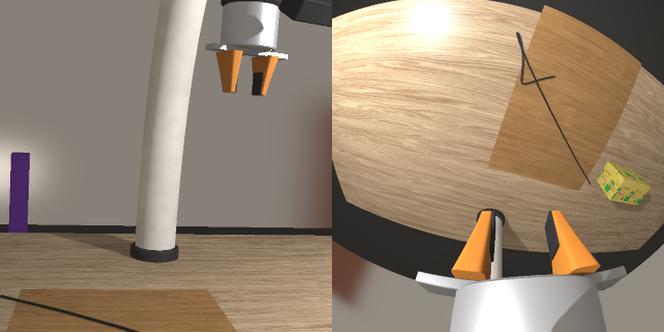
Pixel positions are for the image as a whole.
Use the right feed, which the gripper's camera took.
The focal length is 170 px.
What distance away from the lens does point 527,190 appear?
1.518 ft

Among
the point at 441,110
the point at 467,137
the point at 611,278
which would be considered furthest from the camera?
the point at 467,137

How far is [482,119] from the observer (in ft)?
1.199

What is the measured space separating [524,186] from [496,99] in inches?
9.41

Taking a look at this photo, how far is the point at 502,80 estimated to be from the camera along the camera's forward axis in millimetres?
319

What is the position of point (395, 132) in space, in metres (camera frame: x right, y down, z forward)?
(-0.271, -0.087, 0.386)

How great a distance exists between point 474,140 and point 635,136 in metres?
0.443

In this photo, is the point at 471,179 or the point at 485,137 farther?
the point at 471,179

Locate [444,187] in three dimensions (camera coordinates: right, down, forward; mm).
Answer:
(-153, 61, 469)

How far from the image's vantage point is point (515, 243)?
0.600 meters

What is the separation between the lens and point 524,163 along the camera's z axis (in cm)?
41.9

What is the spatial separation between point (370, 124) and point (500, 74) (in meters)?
0.376

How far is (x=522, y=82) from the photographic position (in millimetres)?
319

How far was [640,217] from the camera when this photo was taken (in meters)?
0.533

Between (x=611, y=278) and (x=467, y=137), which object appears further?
(x=467, y=137)

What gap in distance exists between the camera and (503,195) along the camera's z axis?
0.474m

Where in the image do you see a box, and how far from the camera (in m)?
[622, 184], 0.333 m

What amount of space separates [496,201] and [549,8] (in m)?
0.513
